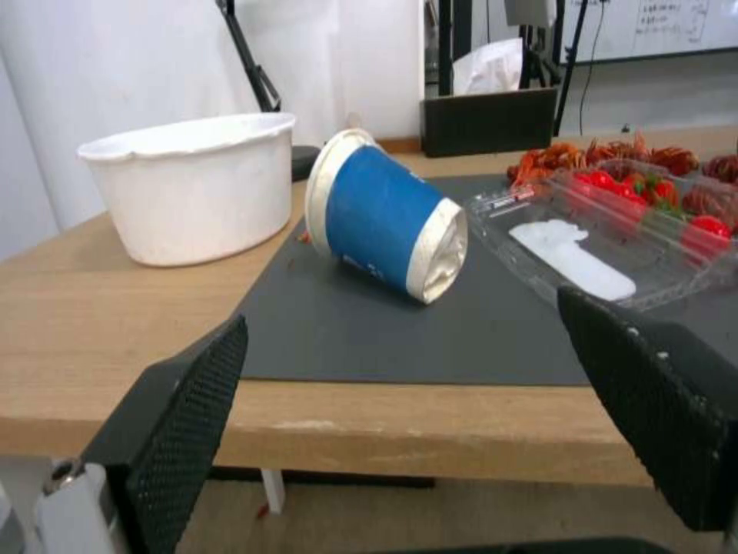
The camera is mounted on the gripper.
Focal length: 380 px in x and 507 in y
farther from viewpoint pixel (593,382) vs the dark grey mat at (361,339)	The dark grey mat at (361,339)
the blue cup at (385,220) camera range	10.7 in
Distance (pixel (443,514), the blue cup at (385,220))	35.7 in
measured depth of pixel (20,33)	30.4 in
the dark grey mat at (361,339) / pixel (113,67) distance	32.8 in
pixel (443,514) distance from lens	39.5 in
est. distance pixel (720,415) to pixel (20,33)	44.3 in
